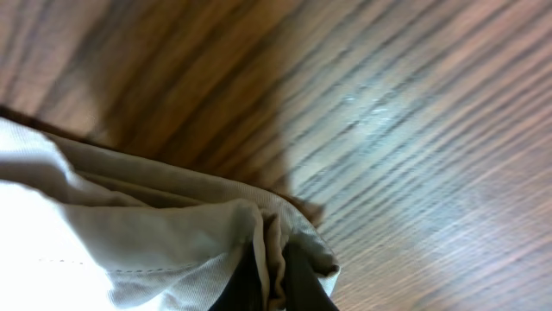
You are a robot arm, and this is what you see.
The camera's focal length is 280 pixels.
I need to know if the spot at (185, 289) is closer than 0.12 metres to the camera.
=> Yep.
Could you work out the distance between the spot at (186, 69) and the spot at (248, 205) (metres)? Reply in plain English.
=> Just about 0.042 metres.
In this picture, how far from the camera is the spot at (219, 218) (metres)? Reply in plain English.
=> I'd say 0.084 metres.
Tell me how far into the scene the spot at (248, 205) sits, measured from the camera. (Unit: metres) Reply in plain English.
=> Looks like 0.084 metres.
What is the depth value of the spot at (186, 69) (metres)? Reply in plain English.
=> That's 0.066 metres.
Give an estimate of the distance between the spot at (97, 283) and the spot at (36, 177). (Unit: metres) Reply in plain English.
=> Close to 0.041 metres.
